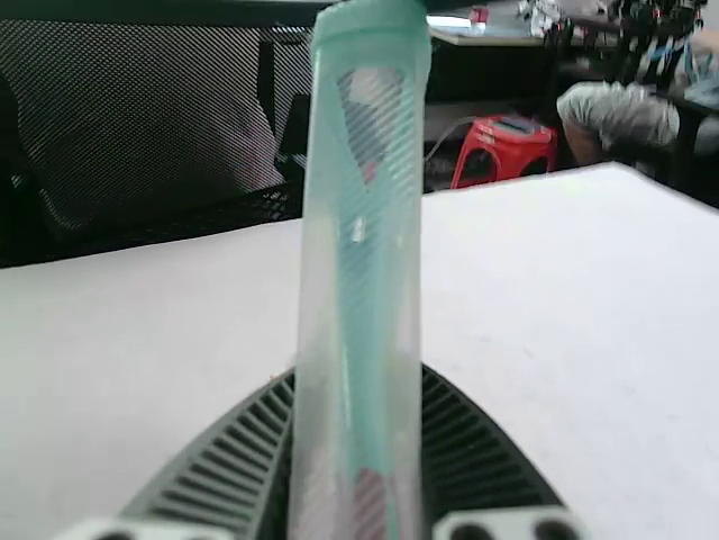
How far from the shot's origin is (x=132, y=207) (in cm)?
64.4

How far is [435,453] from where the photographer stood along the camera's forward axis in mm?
131

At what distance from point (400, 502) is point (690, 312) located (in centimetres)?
44.2

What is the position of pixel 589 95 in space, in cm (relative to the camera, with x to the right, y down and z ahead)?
(70.1, -53.4, 156.2)

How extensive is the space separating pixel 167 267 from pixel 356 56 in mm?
375

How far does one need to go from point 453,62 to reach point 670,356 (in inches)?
69.27

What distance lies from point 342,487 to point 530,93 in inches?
86.40

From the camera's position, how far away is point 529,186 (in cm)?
67.7

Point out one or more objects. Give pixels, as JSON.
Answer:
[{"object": "teal zip band", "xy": [371, 339]}]

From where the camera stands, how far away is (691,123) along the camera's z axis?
4.407 feet

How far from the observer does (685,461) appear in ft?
1.063

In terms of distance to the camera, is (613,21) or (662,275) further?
(613,21)

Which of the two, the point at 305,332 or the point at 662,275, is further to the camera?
the point at 662,275

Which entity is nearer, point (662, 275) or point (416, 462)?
point (416, 462)

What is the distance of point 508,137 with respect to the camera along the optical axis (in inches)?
66.38

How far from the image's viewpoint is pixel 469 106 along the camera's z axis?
2077 mm

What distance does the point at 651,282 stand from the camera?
0.501 meters

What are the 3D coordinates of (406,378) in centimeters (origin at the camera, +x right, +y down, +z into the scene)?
(1.2, 3.0, 13.8)
